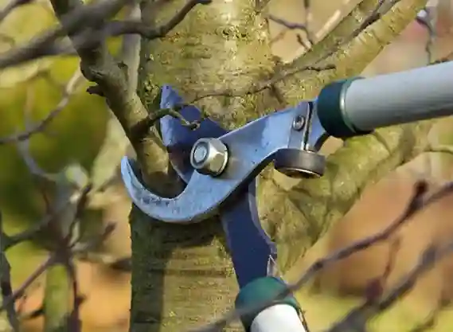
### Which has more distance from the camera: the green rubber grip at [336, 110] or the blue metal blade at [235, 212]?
The blue metal blade.

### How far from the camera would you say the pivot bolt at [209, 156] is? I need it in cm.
~76.0 cm.

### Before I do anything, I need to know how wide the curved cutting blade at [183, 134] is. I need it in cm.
~4.4 cm.

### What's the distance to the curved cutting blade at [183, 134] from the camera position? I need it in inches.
~31.8 in.

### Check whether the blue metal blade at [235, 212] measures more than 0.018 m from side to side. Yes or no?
Yes.

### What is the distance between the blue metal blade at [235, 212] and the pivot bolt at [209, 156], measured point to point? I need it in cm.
~4.0 cm.

